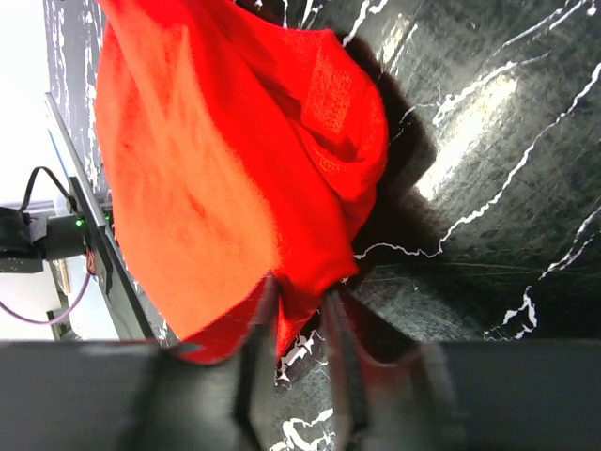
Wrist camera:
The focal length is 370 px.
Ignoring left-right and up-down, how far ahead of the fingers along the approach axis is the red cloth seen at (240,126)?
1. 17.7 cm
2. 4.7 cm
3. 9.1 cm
2. 4.7 cm
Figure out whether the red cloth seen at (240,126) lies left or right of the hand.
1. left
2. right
1. left
